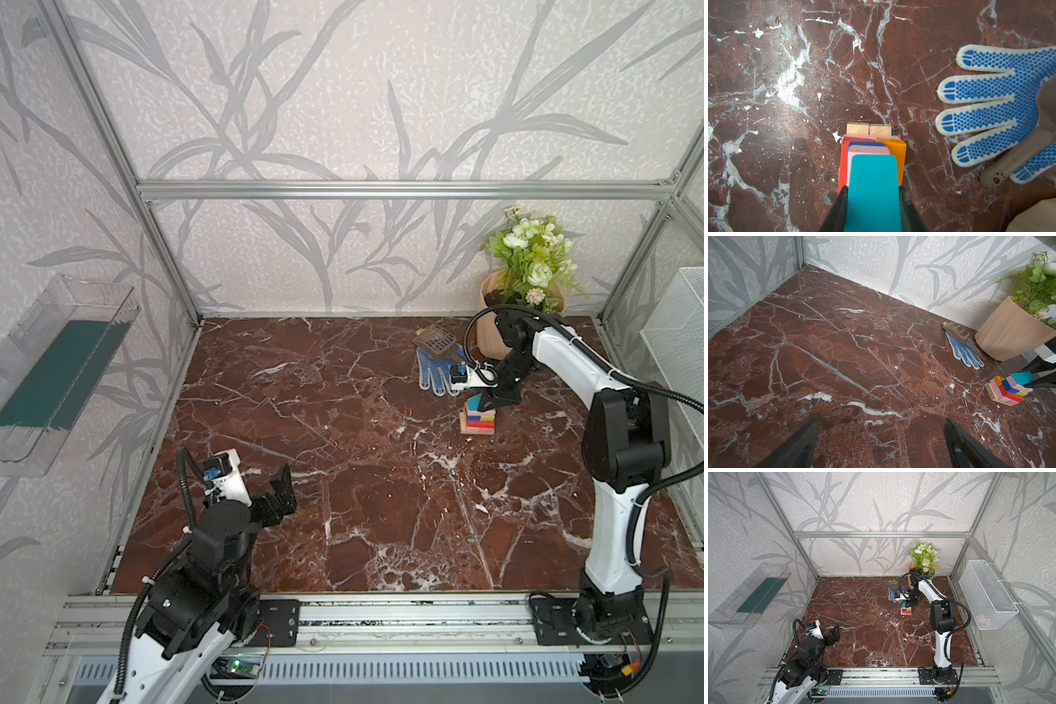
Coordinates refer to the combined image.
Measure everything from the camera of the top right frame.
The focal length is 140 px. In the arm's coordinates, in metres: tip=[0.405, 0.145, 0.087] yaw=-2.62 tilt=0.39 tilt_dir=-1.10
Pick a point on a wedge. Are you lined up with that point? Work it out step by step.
Wedge: pixel (873, 171)
Where the gripper would land: (869, 192)
Gap right in the image: about 0.003 m
Gap up in the image: about 0.015 m
Image right, in the arm's axes = (cos(yaw), sin(yaw)) = (cos(-2.62), sin(-2.62)) = (-0.867, -0.498)
Image up, in the arm's axes = (-sin(yaw), cos(yaw)) = (0.498, -0.867)
Move = gap right * image right + gap up * image up = 0.003 * (-0.867, -0.498) + 0.015 * (0.498, -0.867) = (0.005, -0.014) m
New position = tip + move = (0.405, 0.145) + (0.005, -0.014) = (0.410, 0.131) m
Distance to move = sqrt(0.005^2 + (-0.014)^2) = 0.015 m
Lined up (within 0.02 m)? 0.015 < 0.02, so yes
